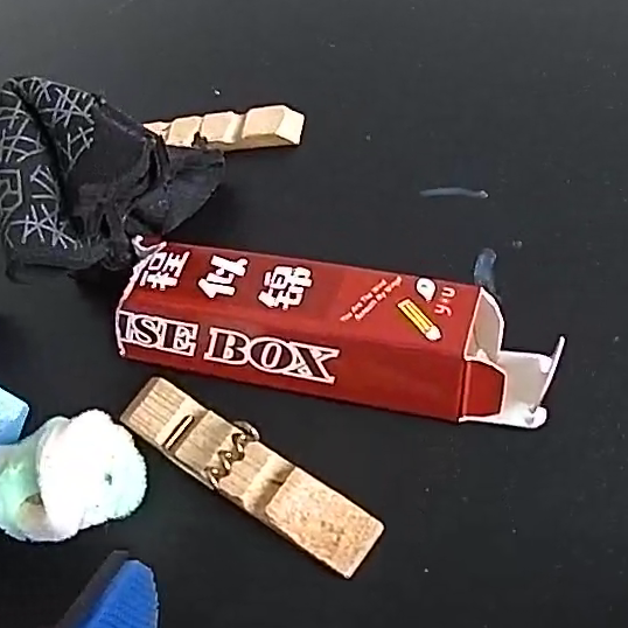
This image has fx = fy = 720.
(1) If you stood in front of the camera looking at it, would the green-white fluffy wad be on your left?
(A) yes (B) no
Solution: B
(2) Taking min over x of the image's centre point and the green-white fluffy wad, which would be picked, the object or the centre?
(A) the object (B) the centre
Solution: A
